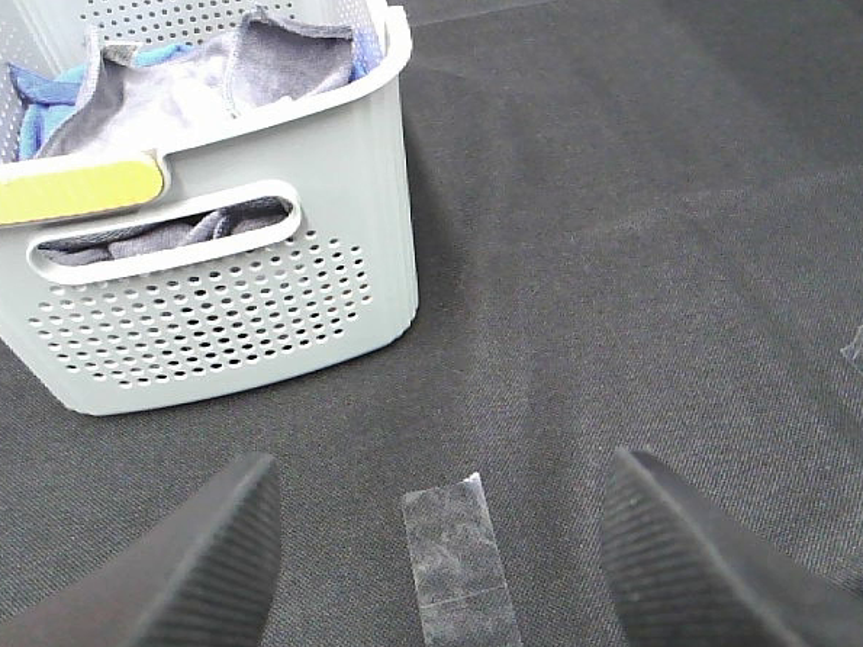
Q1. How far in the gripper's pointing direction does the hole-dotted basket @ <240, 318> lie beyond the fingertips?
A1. 25.8 cm ahead.

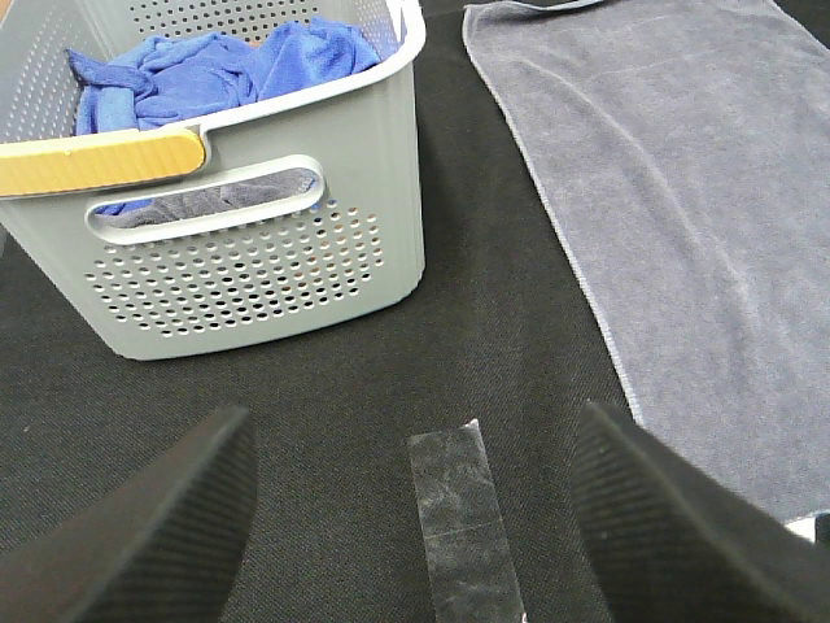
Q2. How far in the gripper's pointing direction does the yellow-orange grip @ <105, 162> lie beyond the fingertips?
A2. 19.4 cm ahead.

